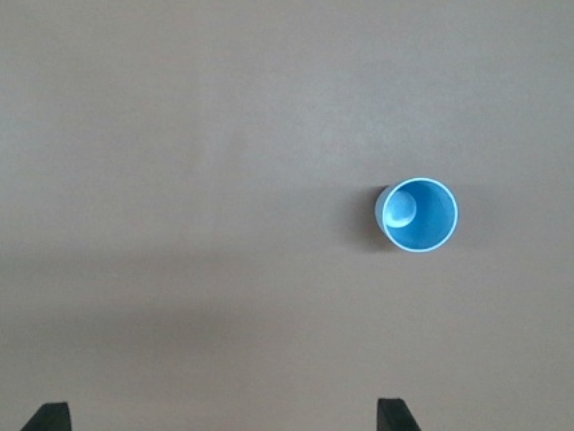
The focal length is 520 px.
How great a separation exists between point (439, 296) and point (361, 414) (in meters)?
0.185

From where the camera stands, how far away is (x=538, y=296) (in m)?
0.673

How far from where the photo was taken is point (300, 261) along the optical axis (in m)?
0.665

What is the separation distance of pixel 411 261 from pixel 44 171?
0.484 metres

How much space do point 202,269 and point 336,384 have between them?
0.231m

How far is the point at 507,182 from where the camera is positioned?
2.169 feet

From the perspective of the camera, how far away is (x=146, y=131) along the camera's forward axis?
2.130 feet

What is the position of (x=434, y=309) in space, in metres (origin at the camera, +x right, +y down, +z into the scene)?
(0.188, 0.121, 0.672)

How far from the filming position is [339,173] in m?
0.657

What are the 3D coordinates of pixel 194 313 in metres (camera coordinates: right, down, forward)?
(-0.121, 0.128, 0.669)

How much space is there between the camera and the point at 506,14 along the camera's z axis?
644mm

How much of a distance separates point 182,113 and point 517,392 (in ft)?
1.840

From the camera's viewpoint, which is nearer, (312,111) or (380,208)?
(380,208)

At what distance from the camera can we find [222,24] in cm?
64.0

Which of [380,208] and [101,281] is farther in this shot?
[101,281]

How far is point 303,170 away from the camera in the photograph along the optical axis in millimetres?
656

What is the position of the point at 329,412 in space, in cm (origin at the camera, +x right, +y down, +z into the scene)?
(5.6, 26.0, 68.1)

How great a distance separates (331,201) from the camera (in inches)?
25.97

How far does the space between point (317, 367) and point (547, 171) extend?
38.1cm

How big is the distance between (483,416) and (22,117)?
713 millimetres

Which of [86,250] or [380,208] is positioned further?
[86,250]
